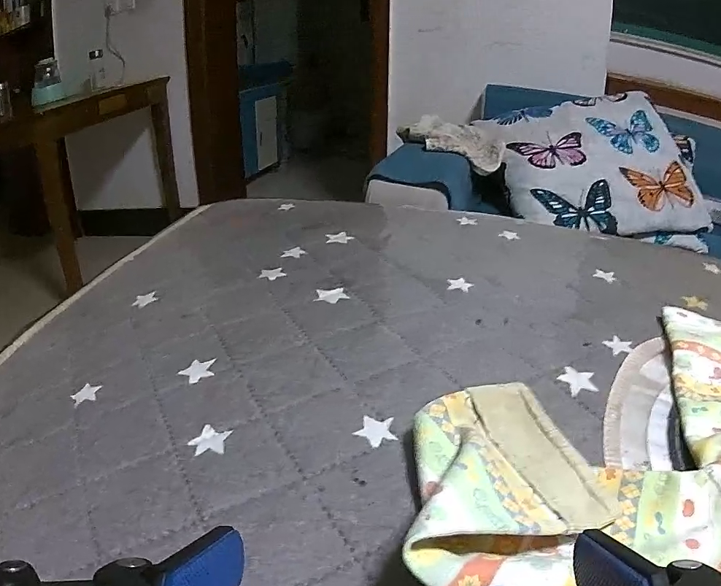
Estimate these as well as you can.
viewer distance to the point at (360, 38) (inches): 134.4
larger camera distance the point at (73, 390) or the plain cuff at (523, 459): point at (73, 390)
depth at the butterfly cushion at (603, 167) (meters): 1.384
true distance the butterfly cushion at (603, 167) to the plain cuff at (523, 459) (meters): 1.357
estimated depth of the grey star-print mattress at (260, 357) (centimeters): 34.8
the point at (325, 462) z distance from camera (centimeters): 26.1
